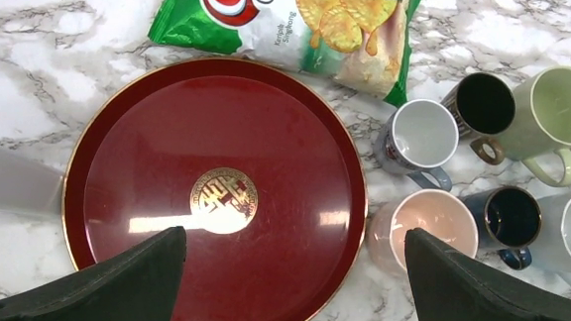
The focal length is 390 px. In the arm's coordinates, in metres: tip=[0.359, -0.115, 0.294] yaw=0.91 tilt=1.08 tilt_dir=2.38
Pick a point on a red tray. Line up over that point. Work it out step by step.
Red tray: at (223, 149)
Spot straight below the gripper: (260, 255)
Offset right in the picture ≈ -0.042 m
Offset up in the picture ≈ 0.114 m
Picture right, in the arm's axes = (cos(yaw), sin(yaw)) = (cos(0.91), sin(0.91)) = (0.614, 0.790)
Picture up, in the arm's axes = (-sin(yaw), cos(yaw)) = (-0.790, 0.614)
Move = offset right · picture right + offset up · picture up = -0.042 · (0.614, 0.790) + 0.114 · (-0.790, 0.614) = (-0.116, 0.037) m
Target = tip + move = (0.359, -0.115) + (-0.116, 0.037) = (0.243, -0.078) m
Length of the move = √((-0.116)² + 0.037²) = 0.122 m
Lined up already (within 0.02 m)? 0.122 ≥ 0.02, so no
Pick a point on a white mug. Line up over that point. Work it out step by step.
White mug: at (417, 141)
Spot straight below the gripper: (260, 255)
Offset right in the picture ≈ 0.166 m
Offset up in the picture ≈ 0.122 m
Picture right, in the arm's axes = (cos(yaw), sin(yaw)) = (cos(0.91), sin(0.91)) = (0.614, 0.790)
Picture up, in the arm's axes = (-sin(yaw), cos(yaw)) = (-0.790, 0.614)
Move = offset right · picture right + offset up · picture up = 0.166 · (0.614, 0.790) + 0.122 · (-0.790, 0.614) = (0.006, 0.206) m
Target = tip + move = (0.359, -0.115) + (0.006, 0.206) = (0.365, 0.091) m
Length of the move = √(0.006² + 0.206²) = 0.206 m
Lined up already (within 0.02 m)? 0.206 ≥ 0.02, so no
